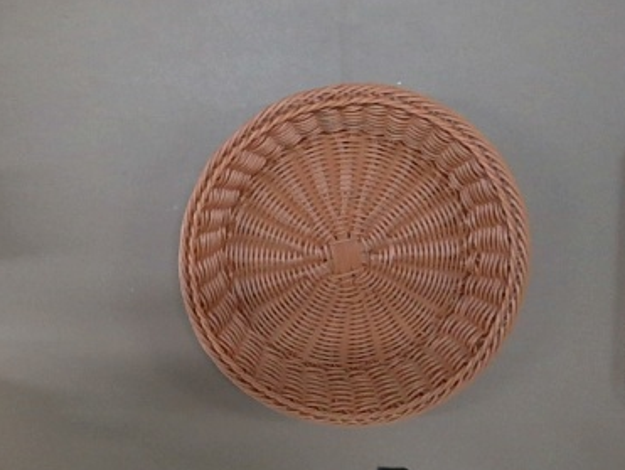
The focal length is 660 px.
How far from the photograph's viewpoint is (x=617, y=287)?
24.67 inches

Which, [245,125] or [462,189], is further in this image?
[462,189]

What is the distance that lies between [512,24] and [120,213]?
1.261 ft

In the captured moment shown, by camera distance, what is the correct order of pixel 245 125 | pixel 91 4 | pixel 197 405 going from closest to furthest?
1. pixel 245 125
2. pixel 91 4
3. pixel 197 405

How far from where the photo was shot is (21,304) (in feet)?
1.976

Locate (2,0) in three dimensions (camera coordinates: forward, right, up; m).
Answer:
(0.568, -0.279, 0.211)

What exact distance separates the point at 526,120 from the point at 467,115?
52 millimetres

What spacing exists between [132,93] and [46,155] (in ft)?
0.327

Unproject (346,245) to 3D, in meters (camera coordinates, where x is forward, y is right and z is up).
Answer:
(0.598, 0.029, -0.010)

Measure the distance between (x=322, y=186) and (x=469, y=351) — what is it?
0.628ft

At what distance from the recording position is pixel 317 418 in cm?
56.5

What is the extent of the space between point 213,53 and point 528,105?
0.281 meters

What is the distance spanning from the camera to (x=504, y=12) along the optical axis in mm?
592

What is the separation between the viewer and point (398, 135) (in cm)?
57.5

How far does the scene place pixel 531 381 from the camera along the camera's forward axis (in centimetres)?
63.5

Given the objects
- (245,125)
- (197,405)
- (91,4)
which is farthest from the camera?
(197,405)

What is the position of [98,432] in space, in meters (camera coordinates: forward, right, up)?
(0.622, -0.213, -0.196)

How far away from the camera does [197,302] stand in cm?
55.2

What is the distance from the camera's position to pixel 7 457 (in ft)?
2.036

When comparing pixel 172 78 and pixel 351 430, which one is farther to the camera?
pixel 351 430

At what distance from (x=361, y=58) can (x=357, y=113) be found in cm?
6.5

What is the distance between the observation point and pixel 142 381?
0.618 metres
